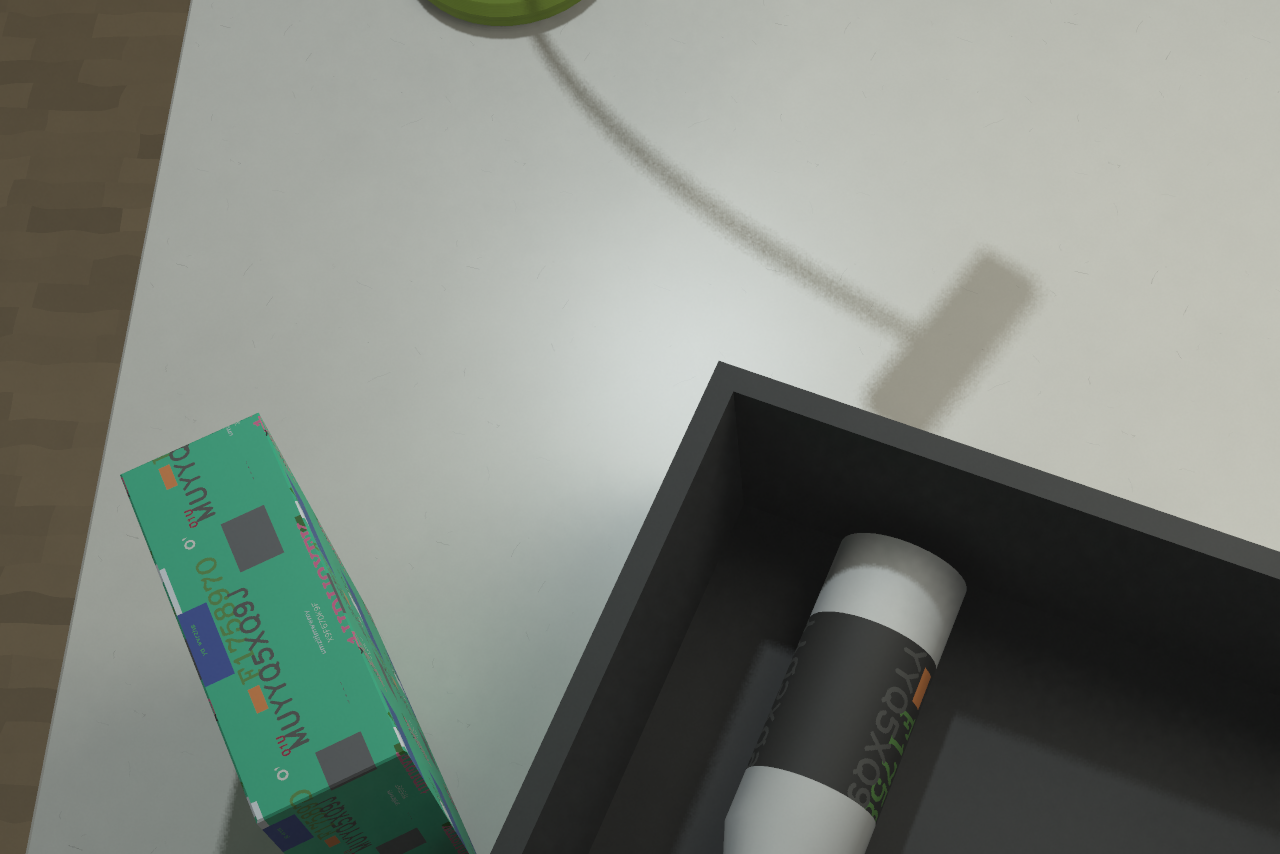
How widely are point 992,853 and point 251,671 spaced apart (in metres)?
0.348

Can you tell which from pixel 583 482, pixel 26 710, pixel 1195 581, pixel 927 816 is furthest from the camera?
pixel 26 710

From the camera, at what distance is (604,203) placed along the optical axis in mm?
1055

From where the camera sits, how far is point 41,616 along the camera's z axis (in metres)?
1.794

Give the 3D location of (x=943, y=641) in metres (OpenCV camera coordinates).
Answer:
(0.133, 0.094, 0.893)

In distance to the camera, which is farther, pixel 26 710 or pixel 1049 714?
pixel 26 710

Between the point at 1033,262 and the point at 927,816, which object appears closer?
the point at 927,816

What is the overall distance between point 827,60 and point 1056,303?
18.7 cm

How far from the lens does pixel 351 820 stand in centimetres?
73.9

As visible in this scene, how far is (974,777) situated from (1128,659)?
0.090 m

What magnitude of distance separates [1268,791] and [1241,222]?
11.56 inches

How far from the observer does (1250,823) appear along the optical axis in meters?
0.883

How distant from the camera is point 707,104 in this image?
42.42 inches

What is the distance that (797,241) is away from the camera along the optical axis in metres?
1.035

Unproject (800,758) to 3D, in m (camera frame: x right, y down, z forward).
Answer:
(0.067, 0.139, 0.851)

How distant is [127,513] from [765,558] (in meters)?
0.314

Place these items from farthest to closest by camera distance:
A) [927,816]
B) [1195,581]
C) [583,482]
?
1. [583,482]
2. [927,816]
3. [1195,581]

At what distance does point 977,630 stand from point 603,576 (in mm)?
176

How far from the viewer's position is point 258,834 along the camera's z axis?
0.920 metres

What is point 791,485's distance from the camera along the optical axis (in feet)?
3.041

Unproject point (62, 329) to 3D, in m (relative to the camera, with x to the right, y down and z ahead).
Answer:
(-0.546, -0.092, 1.924)

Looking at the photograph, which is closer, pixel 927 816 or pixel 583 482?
pixel 927 816

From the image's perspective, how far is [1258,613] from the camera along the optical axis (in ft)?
2.764
